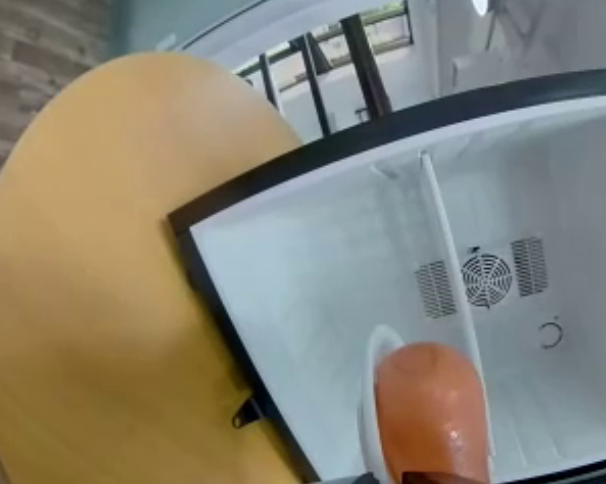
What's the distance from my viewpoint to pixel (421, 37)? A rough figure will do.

Its depth is about 4.04 metres.

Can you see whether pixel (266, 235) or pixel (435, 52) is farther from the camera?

Pixel (435, 52) is more distant.

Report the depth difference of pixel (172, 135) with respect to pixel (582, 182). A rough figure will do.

My estimate is 0.12 metres.

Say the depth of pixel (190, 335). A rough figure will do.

It's roughly 0.31 metres from the lens.

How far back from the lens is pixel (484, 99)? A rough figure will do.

Close to 0.20 metres.

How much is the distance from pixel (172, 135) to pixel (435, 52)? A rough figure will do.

Around 4.83 metres.

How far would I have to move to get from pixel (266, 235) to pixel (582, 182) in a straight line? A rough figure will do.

They're about 0.38 metres apart.

